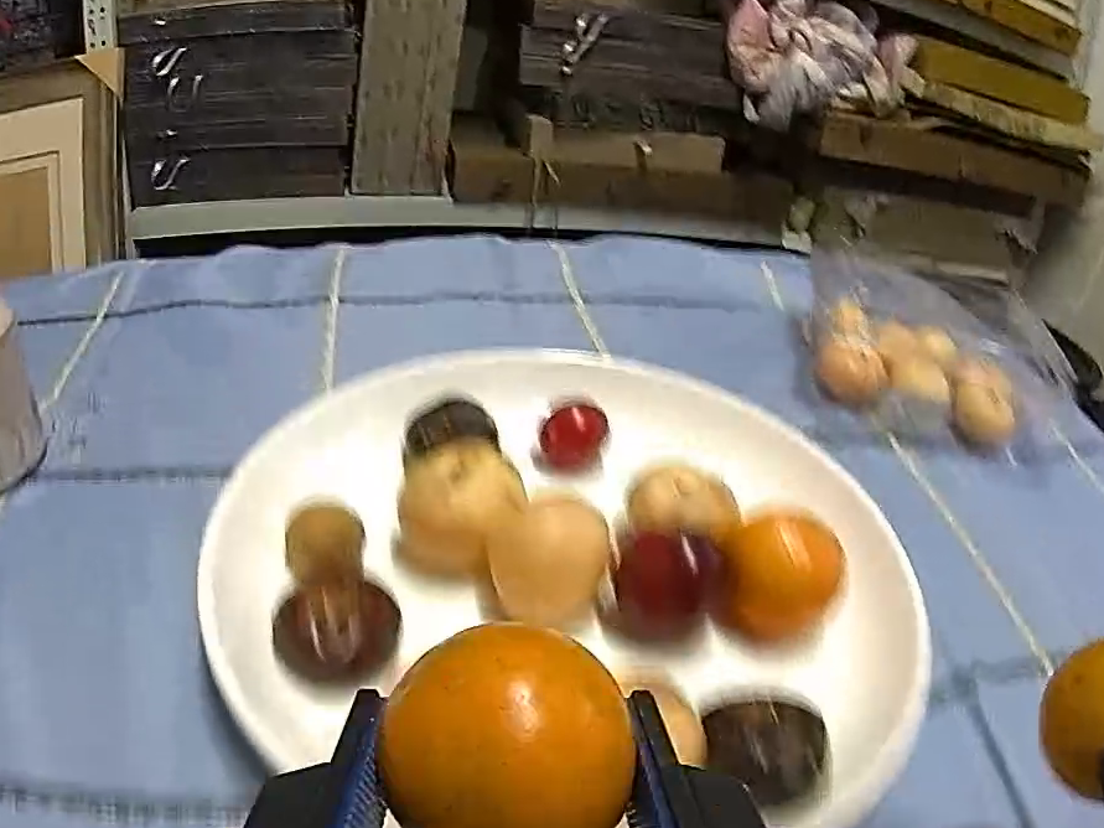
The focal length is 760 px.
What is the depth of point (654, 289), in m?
0.505
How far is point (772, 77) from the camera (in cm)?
104.9
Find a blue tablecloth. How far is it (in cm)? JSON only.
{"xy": [34, 667], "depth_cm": 23.6}
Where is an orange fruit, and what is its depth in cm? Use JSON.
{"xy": [507, 750], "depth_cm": 9.2}
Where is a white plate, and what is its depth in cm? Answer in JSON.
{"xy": [257, 543], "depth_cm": 26.1}
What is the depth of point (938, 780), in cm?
23.2
